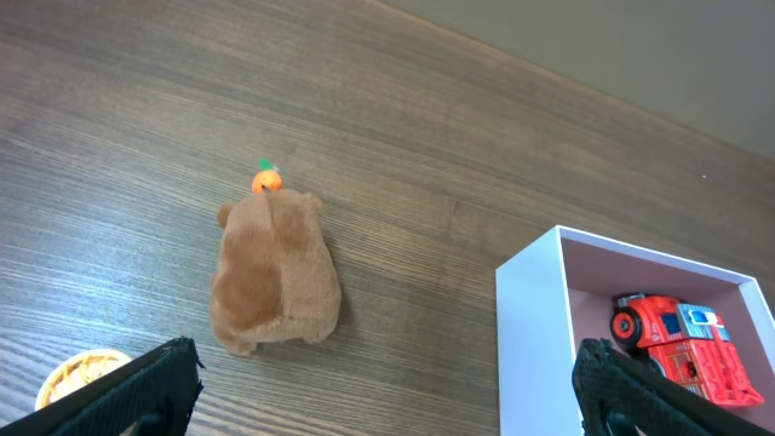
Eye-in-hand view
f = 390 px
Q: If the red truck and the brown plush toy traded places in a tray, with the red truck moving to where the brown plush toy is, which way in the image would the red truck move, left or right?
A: left
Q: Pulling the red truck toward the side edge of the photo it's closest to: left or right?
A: right
